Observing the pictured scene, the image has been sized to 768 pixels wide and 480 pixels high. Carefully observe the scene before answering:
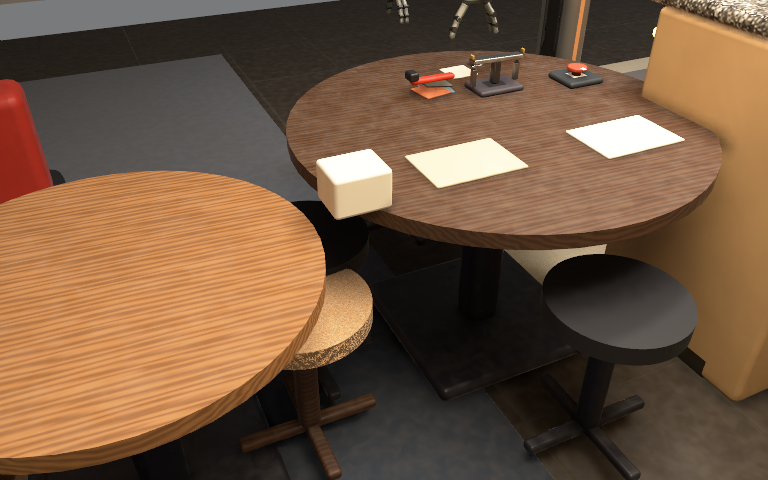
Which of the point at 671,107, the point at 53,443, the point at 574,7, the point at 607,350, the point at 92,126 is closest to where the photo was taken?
the point at 53,443

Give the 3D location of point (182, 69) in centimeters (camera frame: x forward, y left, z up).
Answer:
(438.9, 133.2, 112.7)

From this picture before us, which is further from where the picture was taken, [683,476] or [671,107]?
[671,107]

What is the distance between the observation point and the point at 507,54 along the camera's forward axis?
2054mm

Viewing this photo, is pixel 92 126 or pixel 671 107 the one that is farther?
pixel 92 126

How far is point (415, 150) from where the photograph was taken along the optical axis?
1743mm

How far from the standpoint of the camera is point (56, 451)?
1.001 m

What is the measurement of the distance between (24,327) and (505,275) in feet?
5.467

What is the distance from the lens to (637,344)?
57.81 inches

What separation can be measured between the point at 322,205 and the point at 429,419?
706 millimetres

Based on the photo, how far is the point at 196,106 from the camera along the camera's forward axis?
3.880m

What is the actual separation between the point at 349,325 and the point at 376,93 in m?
0.838

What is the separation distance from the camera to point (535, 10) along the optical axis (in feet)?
18.306

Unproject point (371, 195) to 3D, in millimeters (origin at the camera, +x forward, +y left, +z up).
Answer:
(1458, 27, 98)

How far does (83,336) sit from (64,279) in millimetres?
198

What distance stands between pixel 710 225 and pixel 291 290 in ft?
4.233

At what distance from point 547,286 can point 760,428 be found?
2.874 ft

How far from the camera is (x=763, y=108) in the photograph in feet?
5.530

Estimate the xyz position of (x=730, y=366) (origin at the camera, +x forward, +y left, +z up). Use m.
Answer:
(1.983, -1.035, -0.378)

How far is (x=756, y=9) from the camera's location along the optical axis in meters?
1.695

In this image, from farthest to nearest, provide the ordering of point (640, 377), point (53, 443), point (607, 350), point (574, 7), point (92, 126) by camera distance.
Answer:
point (92, 126) > point (574, 7) > point (640, 377) > point (607, 350) > point (53, 443)

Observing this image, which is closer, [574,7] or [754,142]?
[754,142]

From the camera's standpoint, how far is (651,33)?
5.060 meters
